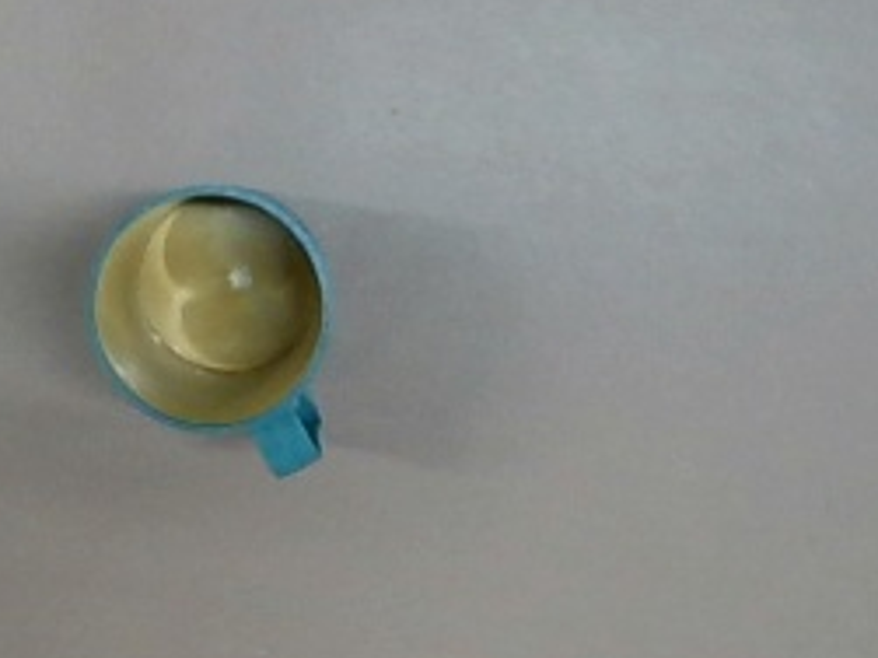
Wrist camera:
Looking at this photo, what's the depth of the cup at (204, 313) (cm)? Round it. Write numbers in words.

fifty-two centimetres

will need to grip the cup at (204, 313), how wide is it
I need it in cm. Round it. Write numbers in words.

nine centimetres

